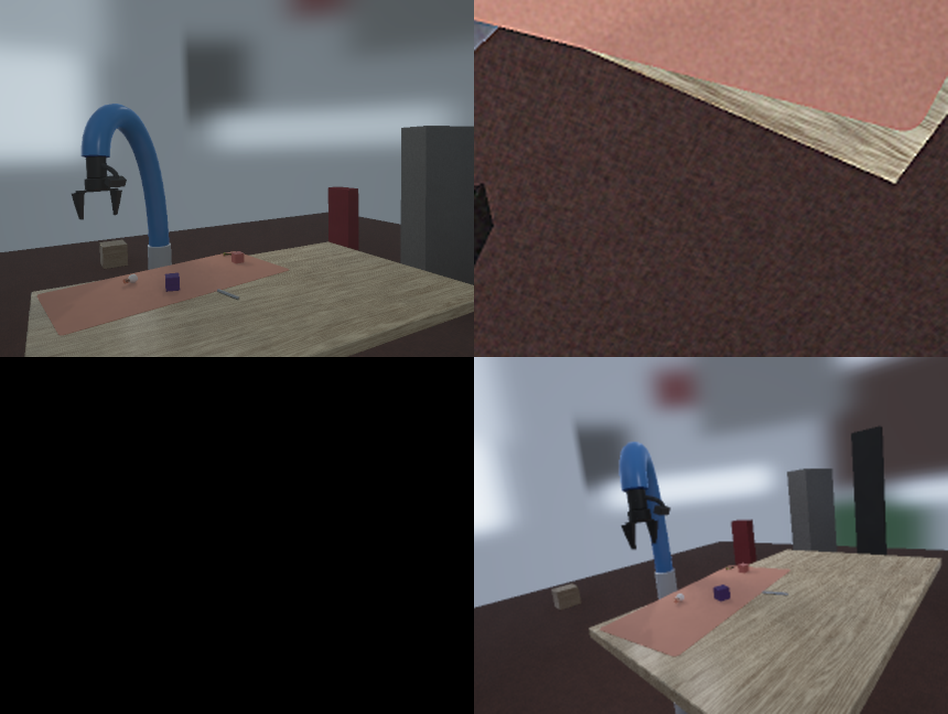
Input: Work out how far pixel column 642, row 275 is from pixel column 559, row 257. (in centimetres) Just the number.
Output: 23
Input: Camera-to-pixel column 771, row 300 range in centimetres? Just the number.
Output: 152
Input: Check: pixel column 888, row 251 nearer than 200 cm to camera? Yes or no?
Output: Yes.
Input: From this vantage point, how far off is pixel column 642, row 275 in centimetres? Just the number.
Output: 143
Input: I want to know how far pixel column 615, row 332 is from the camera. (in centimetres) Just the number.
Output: 153
